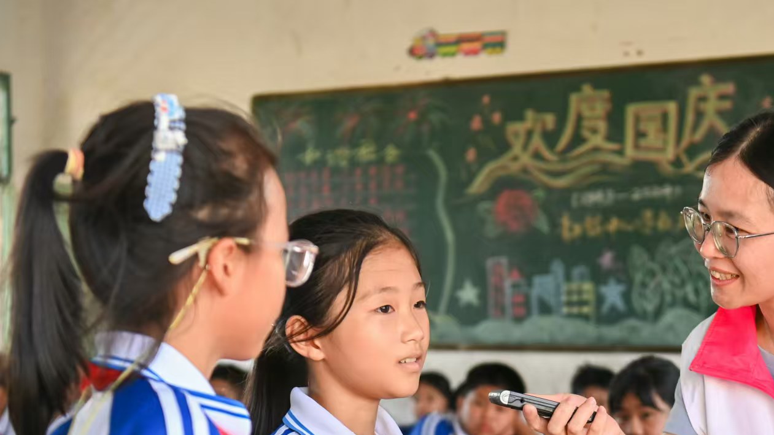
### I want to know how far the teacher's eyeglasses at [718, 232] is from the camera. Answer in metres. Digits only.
2.060

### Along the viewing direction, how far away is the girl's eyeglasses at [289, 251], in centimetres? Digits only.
162.0

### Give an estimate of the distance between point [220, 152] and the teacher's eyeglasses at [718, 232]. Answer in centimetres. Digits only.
68.6

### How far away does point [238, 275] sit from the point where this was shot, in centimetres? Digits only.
158.2

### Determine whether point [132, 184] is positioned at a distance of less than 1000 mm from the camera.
No

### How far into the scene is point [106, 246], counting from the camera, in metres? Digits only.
1.532

